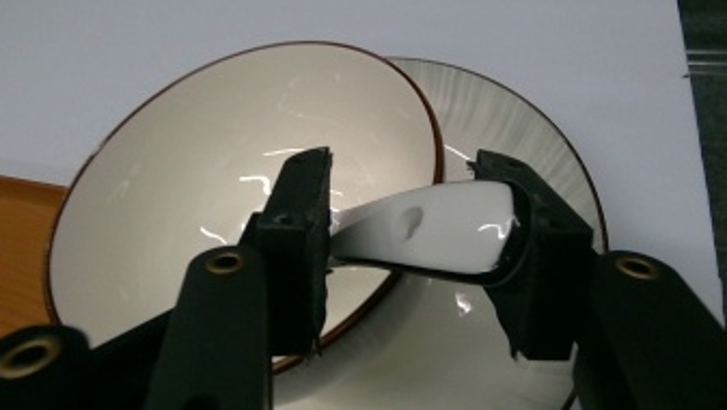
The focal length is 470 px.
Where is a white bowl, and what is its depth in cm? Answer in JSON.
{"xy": [169, 188], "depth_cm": 15.4}
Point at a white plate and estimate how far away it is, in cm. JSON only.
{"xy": [423, 357], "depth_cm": 14.9}
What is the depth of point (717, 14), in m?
1.258
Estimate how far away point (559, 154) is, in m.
0.169
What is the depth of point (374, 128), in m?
0.151
